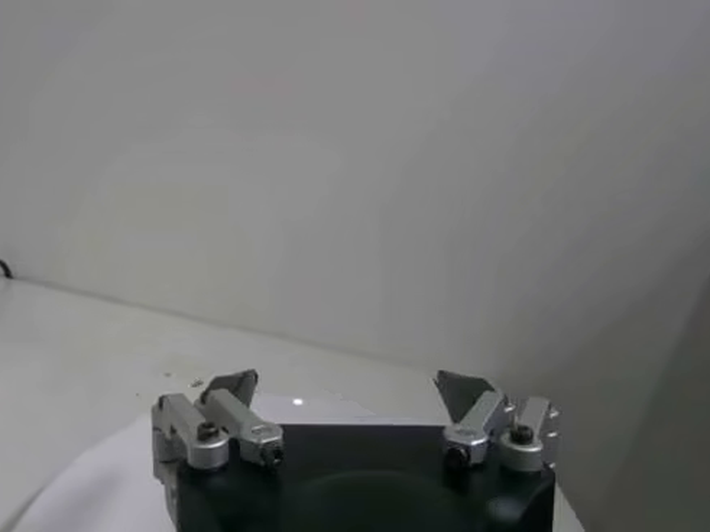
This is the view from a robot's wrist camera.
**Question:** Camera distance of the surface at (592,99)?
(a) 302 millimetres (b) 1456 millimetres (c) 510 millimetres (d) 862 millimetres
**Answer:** c

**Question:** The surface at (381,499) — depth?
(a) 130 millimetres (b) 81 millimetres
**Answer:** a

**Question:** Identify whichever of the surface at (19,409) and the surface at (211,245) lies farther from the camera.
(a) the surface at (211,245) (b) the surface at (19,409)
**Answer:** a

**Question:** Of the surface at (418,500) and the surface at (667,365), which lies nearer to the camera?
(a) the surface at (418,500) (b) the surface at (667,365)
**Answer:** a

